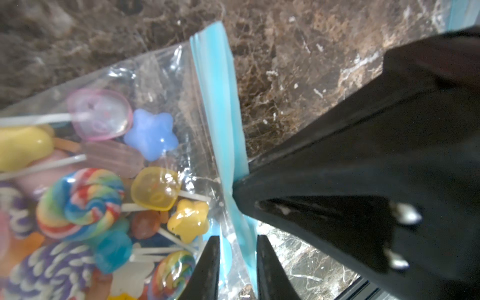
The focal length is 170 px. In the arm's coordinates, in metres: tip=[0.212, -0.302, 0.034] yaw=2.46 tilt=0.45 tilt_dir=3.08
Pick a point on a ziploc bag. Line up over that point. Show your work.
Ziploc bag: at (85, 238)
Spot straight below the gripper: (225, 220)
Error right in the picture ≈ -0.065 m
Error up in the picture ≈ 0.023 m, after correcting for the viewing angle (in raw pixels, the point is below the landing spot)
Picture right, in the arm's axes = (cos(yaw), sin(yaw)) = (cos(2.46), sin(2.46)) = (-0.777, 0.630)
Picture up, in the arm's axes = (-sin(yaw), cos(yaw)) = (-0.630, -0.777)
Move = error right * picture right + error up * picture up = -0.065 * (-0.777, 0.630) + 0.023 * (-0.630, -0.777) = (0.036, -0.059) m
Goal = tip + move = (0.212, -0.302) + (0.036, -0.059) = (0.248, -0.361) m
Distance to move = sqrt(0.036^2 + (-0.059)^2) = 0.069 m
Lined up already (within 0.02 m)? 0.069 >= 0.02, so no
